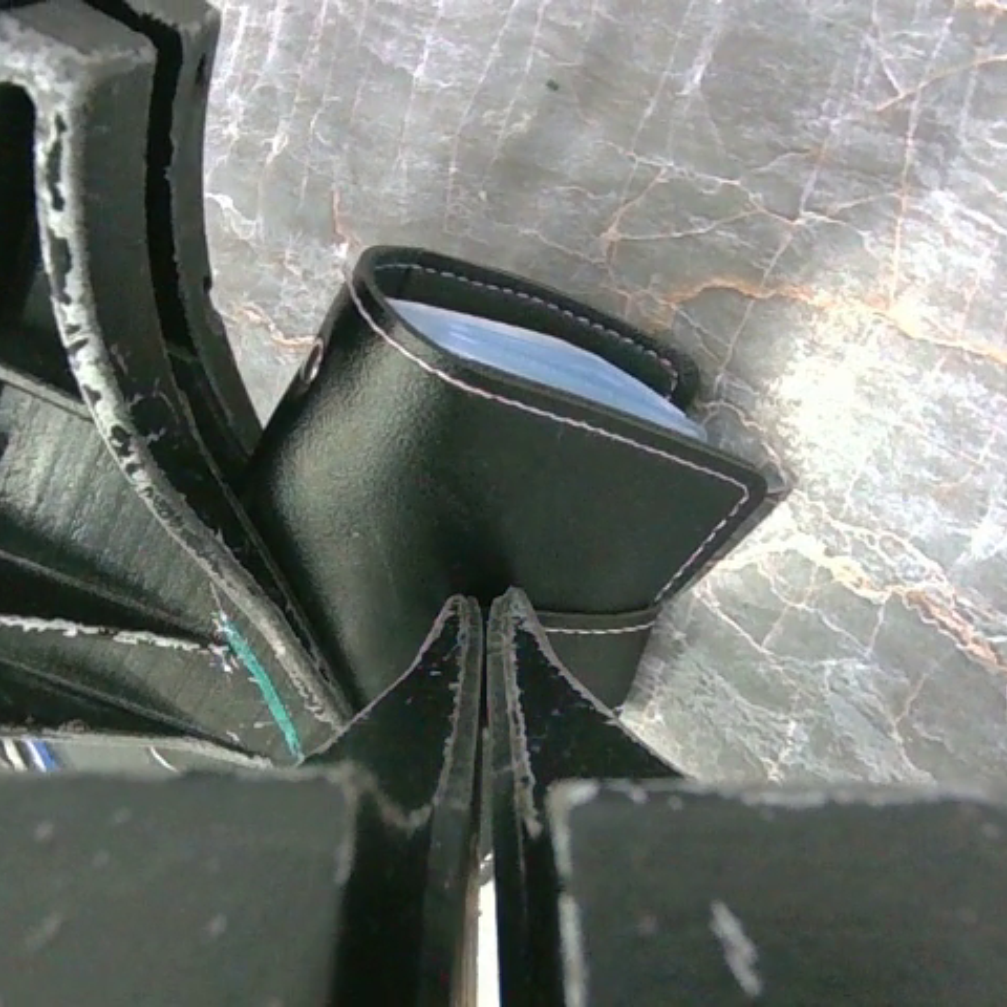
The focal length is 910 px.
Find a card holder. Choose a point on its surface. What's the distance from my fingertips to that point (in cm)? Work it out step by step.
Where the fingertips would meet: at (485, 609), depth ≈ 15.0 cm
Card holder: at (445, 481), depth ≈ 12.8 cm
Ahead = object depth - fingertip depth = 12.8 - 15.0 = -2.2 cm
Right of the fingertips ≈ -0.5 cm
Down from the fingertips ≈ -2.0 cm
Total distance = sqrt(ahead^2 + right^2 + down^2) = sqrt((-2.2)^2 + (-0.5)^2 + (-2.0)^2) = 3.0 cm
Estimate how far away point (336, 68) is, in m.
0.205
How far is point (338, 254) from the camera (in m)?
0.205
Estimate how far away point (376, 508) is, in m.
0.130
